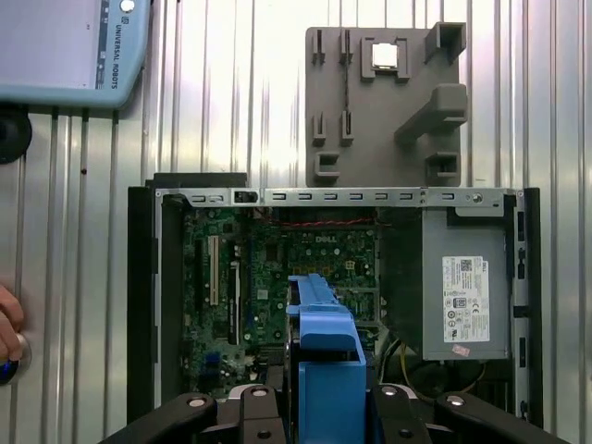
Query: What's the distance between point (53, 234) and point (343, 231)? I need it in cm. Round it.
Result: 38 cm
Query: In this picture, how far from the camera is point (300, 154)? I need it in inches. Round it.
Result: 19 in
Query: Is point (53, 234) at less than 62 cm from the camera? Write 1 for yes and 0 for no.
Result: 1
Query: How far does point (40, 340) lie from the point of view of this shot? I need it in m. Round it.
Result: 0.47 m
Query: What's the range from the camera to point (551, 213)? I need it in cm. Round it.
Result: 50 cm
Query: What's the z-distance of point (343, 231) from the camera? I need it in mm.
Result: 471 mm
